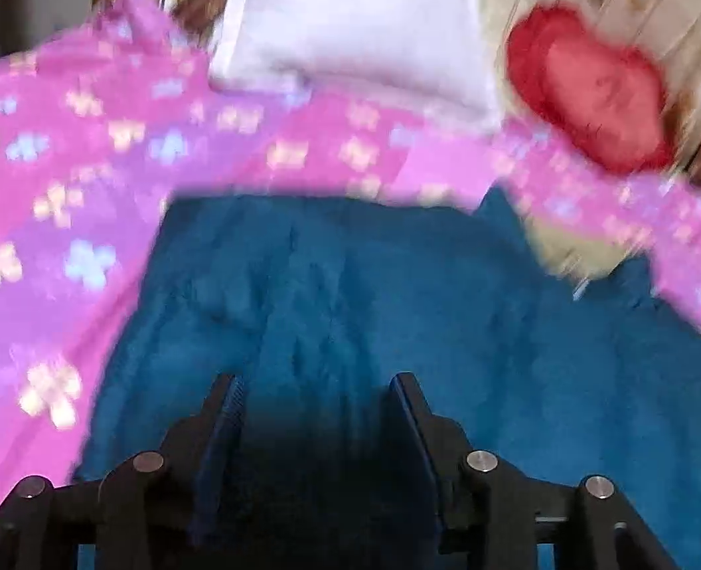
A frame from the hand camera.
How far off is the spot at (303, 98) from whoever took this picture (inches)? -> 17.2 in
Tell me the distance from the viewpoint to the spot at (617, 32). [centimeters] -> 61.3 cm
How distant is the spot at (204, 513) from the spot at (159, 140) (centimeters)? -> 34.2 cm
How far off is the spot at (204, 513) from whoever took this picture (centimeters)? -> 7.0 cm
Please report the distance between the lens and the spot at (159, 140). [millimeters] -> 324 mm
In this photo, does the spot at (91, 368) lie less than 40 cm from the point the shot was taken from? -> Yes
